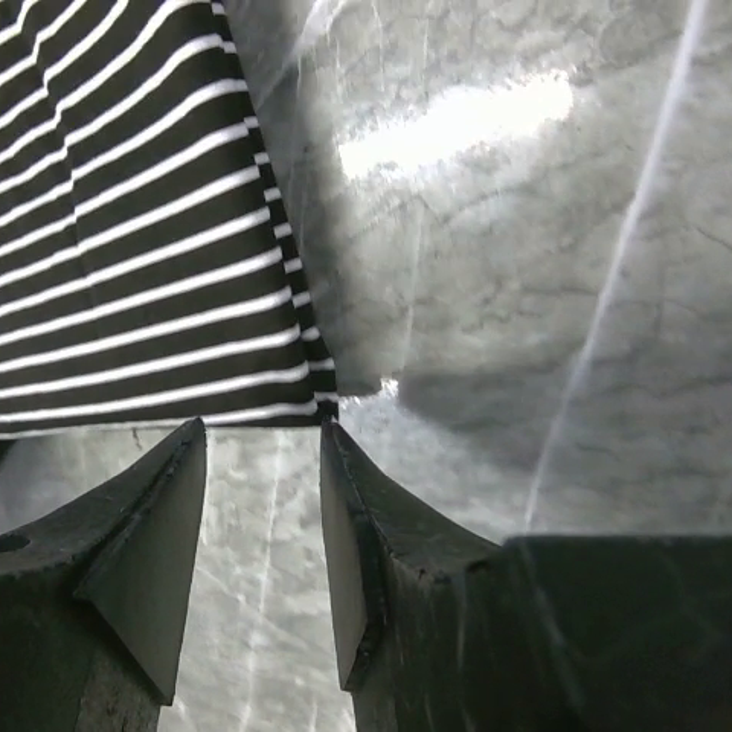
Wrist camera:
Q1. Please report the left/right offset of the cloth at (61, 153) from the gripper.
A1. Just about 0.061 m left.

